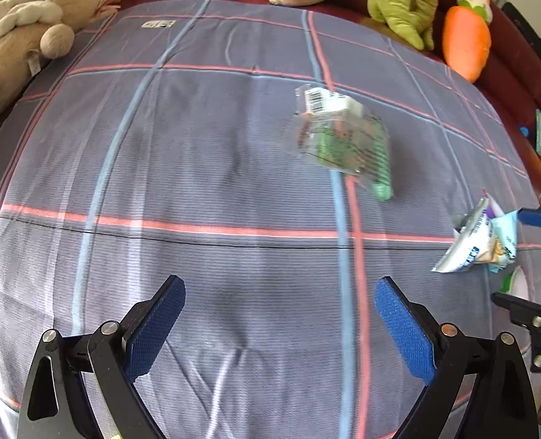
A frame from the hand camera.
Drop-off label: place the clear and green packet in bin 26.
Work out how far the plaid bedsheet near 206,163 is from pixel 248,240. (Unit: cm)

6.0 cm

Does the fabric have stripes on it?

Yes, it does.

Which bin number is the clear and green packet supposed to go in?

It is supposed to go in bin 26.

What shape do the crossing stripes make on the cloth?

The crossing stripes form large four-sided boxes.

Depth of pixel 248,240 from the viewer, in cm?

14.0 cm

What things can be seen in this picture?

Striped grey fabric, crinkly packets, plush toys and black gripper fingers.

